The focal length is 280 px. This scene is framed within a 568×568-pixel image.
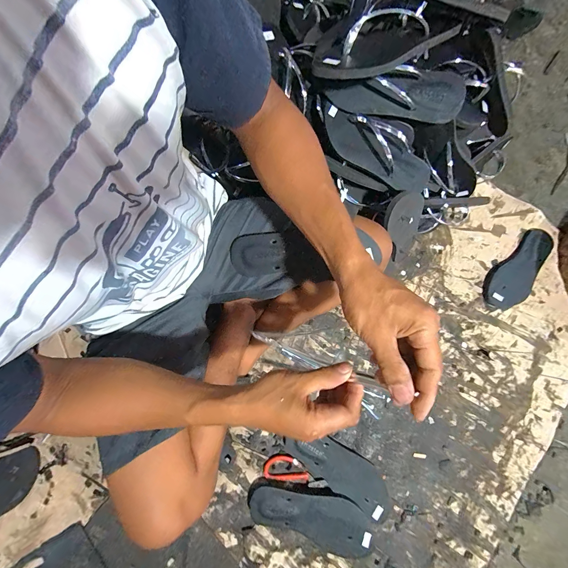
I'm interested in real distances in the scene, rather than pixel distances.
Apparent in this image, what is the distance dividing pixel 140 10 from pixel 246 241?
320mm

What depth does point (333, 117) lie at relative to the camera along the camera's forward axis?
49.3 centimetres

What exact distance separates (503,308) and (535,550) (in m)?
0.503

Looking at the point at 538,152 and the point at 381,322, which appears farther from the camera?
the point at 538,152

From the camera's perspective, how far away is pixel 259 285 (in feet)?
1.641

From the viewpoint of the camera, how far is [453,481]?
0.597 m

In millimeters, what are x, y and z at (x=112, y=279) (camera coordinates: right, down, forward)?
(-165, -5, 269)

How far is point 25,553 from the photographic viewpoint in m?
0.536

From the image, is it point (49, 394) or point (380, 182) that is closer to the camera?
point (49, 394)

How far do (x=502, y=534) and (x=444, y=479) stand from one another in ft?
0.497

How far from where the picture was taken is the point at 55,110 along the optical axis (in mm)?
150

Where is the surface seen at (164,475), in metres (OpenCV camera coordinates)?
(-0.169, 0.272, 0.395)

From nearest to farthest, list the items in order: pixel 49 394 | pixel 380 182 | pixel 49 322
pixel 49 322 → pixel 49 394 → pixel 380 182

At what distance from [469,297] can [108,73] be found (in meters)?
0.786

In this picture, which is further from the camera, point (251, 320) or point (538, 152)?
point (538, 152)

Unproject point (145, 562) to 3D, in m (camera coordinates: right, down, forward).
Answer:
(-0.271, 0.545, 0.545)

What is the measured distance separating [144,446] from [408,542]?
0.568 meters

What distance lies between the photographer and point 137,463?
0.396 metres

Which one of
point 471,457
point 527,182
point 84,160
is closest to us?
point 84,160

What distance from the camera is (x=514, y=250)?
69.9 centimetres

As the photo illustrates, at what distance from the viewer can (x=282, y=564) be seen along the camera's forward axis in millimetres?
551

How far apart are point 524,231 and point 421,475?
0.638 m

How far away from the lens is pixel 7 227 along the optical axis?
15.9 cm
